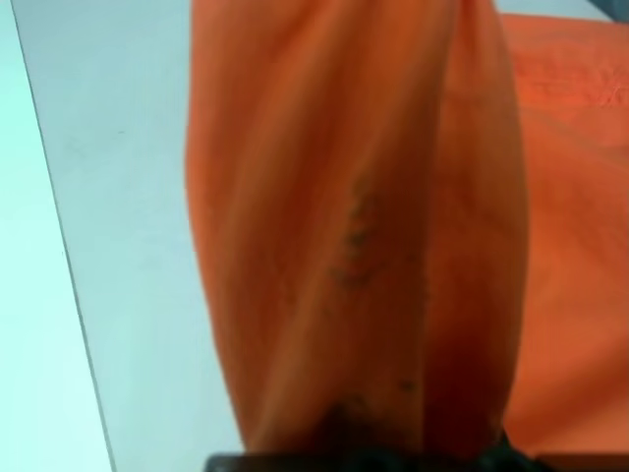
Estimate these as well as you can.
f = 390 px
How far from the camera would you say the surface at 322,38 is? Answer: approx. 8.7 centimeters
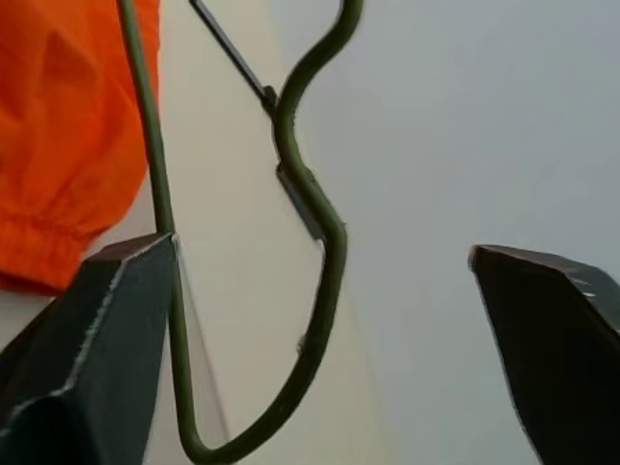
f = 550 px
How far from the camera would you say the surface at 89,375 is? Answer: approx. 6.0 centimeters
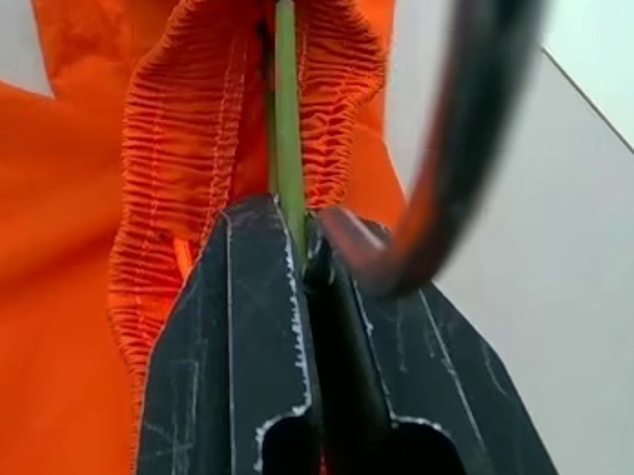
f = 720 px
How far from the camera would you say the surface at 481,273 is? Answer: approx. 31.3 centimeters
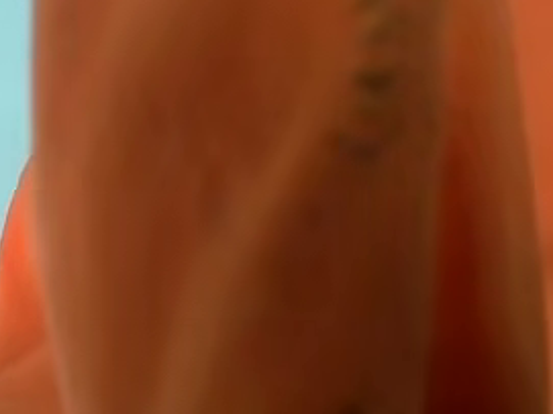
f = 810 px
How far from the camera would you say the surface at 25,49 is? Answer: approx. 22.4 centimeters
